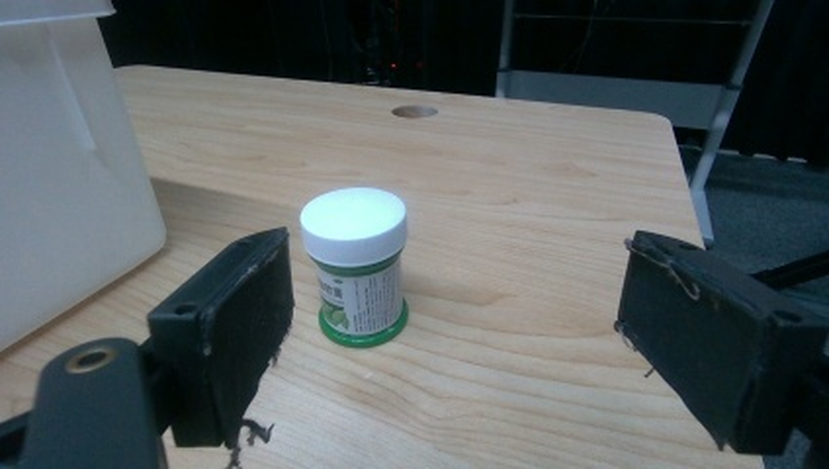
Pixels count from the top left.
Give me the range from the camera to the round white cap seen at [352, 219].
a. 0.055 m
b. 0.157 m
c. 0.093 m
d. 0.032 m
b
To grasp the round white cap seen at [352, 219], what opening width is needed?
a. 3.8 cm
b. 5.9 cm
a
